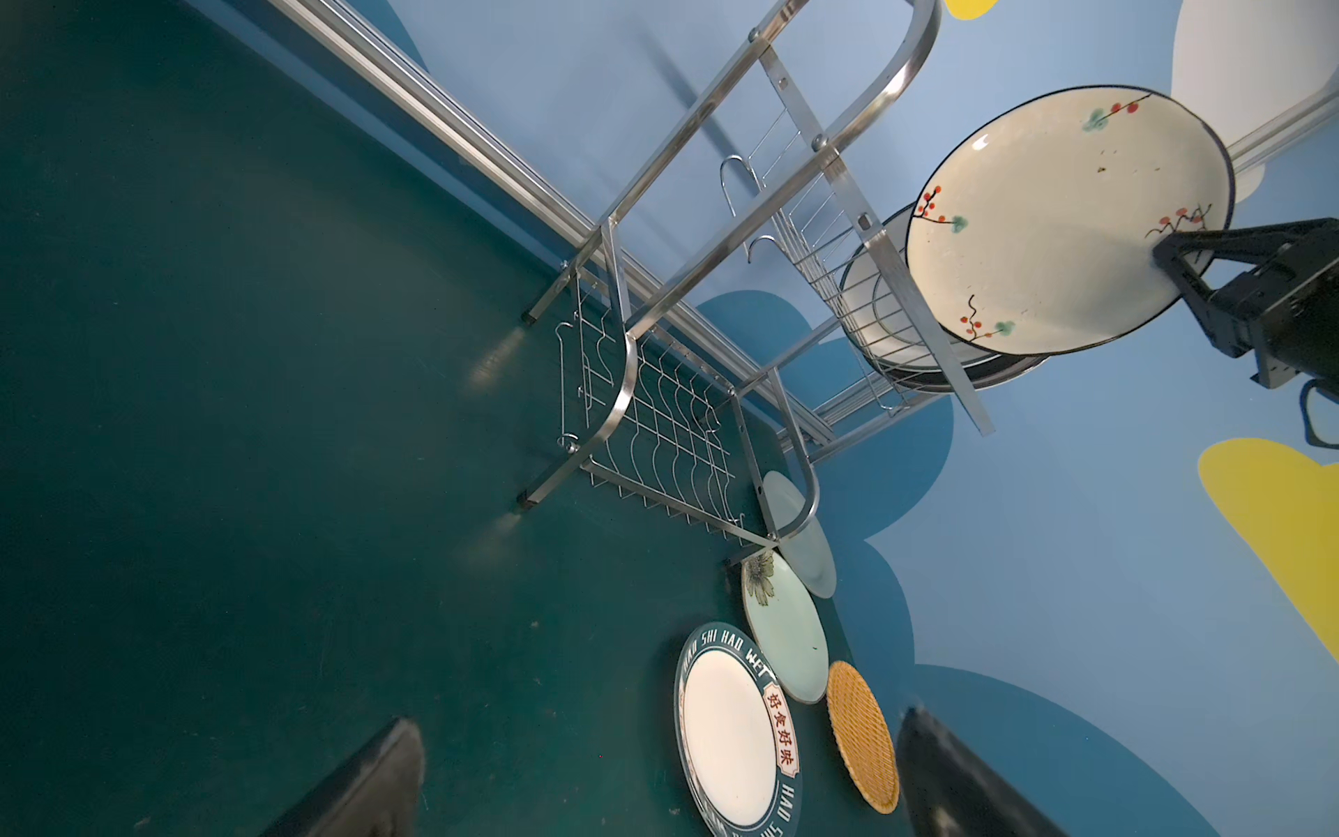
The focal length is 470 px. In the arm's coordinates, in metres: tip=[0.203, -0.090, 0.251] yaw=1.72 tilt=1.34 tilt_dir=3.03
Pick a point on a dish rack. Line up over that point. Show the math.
Dish rack: pixel (621, 405)
Going straight down, the gripper lands at: (285, 835)
Error right in the picture ≈ 0.072 m
Error up in the picture ≈ 0.235 m
Picture right, in the arm's axes = (cos(yaw), sin(yaw)) = (cos(1.72), sin(1.72)) = (-0.149, 0.989)
Picture up, in the arm's axes = (-sin(yaw), cos(yaw)) = (-0.989, -0.149)
Move = error right * picture right + error up * picture up = 0.072 * (-0.149, 0.989) + 0.235 * (-0.989, -0.149) = (-0.243, 0.036) m
New position = tip + move = (0.203, -0.090) + (-0.243, 0.036) = (-0.040, -0.054) m
Distance to move = sqrt((-0.243)^2 + 0.036^2) = 0.246 m
Lined up before the move (within 0.02 m)? 0.246 >= 0.02, so no
